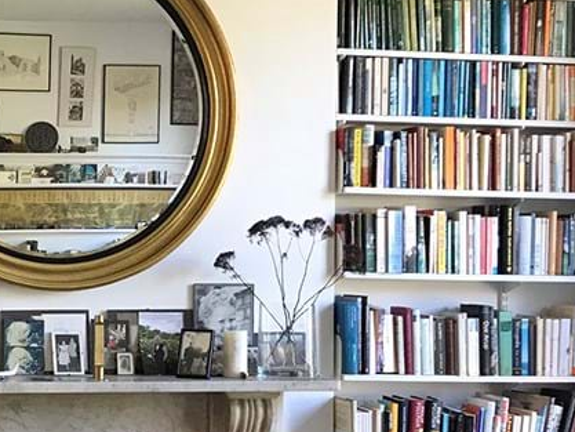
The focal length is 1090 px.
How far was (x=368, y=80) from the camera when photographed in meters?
3.82

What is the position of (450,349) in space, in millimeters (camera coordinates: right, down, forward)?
(540, 457, 3874)

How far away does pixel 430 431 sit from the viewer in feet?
12.5

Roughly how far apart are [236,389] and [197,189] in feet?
2.17

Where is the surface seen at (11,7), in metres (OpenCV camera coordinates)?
(-0.88, -0.67, 3.42)

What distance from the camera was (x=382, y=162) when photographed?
3.78 m

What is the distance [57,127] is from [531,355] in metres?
1.83

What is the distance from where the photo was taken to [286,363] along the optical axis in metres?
3.65

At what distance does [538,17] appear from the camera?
13.2 ft

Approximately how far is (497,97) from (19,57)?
1.66 metres

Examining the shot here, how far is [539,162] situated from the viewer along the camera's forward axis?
4.00m

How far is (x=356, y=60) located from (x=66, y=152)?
3.45 ft

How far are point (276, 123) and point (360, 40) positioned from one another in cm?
41

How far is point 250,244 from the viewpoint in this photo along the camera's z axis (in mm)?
3672

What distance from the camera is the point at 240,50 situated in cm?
367

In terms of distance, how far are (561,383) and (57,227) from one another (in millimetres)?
1871

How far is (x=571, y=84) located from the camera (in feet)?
13.3

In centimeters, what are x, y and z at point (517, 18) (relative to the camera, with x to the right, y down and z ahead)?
(78, -69, 401)
